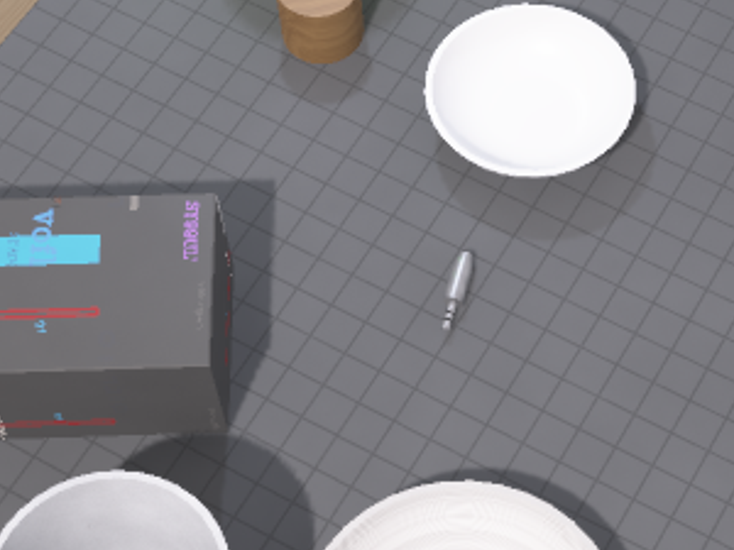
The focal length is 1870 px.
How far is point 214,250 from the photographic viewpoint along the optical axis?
29.99 inches

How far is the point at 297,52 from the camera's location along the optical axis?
2.888 feet

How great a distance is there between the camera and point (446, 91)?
2.801 ft

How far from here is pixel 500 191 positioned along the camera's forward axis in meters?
0.841

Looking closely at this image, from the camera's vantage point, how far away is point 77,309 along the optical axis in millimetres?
751

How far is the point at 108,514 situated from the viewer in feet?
2.337

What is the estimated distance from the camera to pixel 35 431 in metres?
0.785
